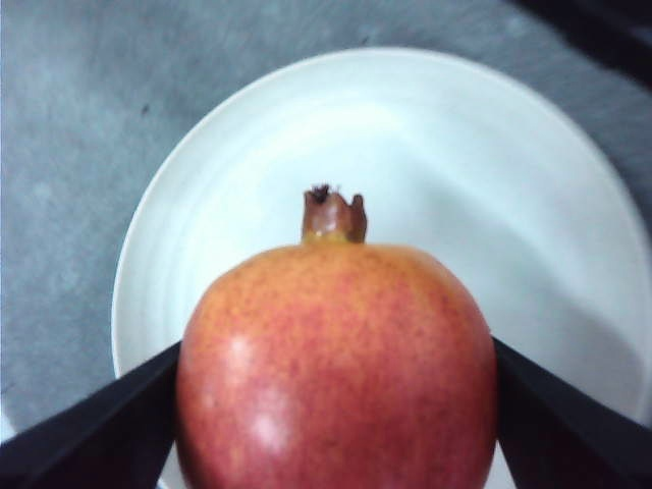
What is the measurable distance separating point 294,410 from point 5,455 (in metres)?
0.045

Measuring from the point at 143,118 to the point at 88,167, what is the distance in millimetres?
39

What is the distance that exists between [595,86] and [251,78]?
0.505ft

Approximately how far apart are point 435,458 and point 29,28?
32.5cm

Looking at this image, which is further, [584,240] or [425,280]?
[584,240]

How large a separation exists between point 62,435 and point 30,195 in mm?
217

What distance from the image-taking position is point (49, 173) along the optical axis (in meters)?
0.248

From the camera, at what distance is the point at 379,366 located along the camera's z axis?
8.0 cm

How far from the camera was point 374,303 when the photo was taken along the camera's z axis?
86mm

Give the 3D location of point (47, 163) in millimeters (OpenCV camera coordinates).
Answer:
(-155, -43, 250)

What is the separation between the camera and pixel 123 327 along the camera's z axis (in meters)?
0.191

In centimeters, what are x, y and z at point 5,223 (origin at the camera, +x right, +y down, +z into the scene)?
(-17.8, -1.1, 24.9)

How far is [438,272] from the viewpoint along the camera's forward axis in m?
0.101

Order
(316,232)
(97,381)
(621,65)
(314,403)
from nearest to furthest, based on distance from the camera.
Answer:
(314,403)
(316,232)
(621,65)
(97,381)

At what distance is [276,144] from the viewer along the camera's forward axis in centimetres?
20.8

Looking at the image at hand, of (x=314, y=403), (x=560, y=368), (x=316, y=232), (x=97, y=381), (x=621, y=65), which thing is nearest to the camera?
(x=314, y=403)

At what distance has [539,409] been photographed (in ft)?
0.280

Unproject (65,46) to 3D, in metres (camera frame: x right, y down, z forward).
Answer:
(-0.154, -0.113, 0.264)

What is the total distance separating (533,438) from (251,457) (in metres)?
0.052

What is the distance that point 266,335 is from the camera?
8.4 cm

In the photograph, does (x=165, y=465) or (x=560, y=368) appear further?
(x=560, y=368)

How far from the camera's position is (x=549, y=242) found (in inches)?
6.74

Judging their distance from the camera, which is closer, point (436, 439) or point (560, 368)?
point (436, 439)
